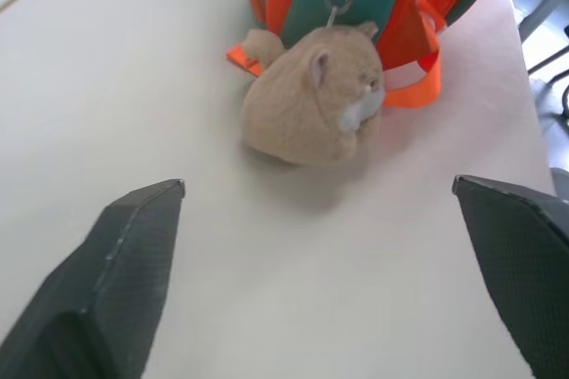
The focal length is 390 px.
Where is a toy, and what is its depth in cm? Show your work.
Position in the image: (315, 106)
Opposite edges: (244, 100), (383, 91)
Size in pixels = √((383 - 244)² + (100 - 91)²) = 139 px
True size ≈ 6.9 cm
Distance = focal length · true size / size in pixels = 390 · 6.9 / 139 = 19.4 cm
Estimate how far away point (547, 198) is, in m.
0.074
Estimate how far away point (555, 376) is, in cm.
6.6
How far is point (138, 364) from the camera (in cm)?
6.9
